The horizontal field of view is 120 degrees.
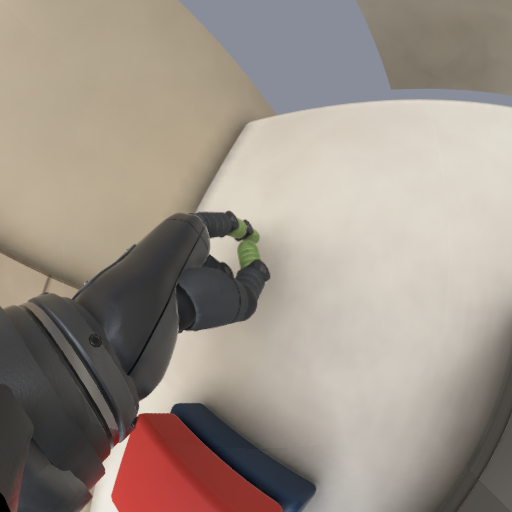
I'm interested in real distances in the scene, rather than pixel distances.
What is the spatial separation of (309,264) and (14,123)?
0.360 metres

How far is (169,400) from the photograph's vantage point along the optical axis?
23.5 cm

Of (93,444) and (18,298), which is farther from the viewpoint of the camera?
(18,298)

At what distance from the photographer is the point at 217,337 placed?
23.5 centimetres

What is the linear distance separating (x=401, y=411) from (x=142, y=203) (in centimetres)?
35.5

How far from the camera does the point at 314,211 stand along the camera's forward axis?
23.1cm

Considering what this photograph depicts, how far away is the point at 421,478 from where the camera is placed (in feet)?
0.283

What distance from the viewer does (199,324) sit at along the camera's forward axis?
0.100m

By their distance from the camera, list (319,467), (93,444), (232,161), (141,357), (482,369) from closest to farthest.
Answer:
(93,444), (141,357), (482,369), (319,467), (232,161)

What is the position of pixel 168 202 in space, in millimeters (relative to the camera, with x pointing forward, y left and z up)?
(331, 125, 77)

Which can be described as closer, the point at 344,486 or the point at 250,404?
the point at 344,486

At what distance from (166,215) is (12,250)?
21.9cm

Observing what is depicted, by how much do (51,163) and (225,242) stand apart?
236 mm

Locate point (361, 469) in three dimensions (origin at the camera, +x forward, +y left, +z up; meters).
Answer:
(0.113, -0.073, -0.148)

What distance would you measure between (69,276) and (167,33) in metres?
0.378

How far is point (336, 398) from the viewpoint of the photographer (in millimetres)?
150

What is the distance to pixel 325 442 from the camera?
13.7 centimetres

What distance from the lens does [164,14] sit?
0.230m

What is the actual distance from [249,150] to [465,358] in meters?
0.359

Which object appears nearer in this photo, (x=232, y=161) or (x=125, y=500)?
(x=125, y=500)

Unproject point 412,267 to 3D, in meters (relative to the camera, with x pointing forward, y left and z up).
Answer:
(0.157, -0.117, -0.009)

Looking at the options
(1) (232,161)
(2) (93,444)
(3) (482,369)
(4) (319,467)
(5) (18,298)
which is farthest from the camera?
(1) (232,161)

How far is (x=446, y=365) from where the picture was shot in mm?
116
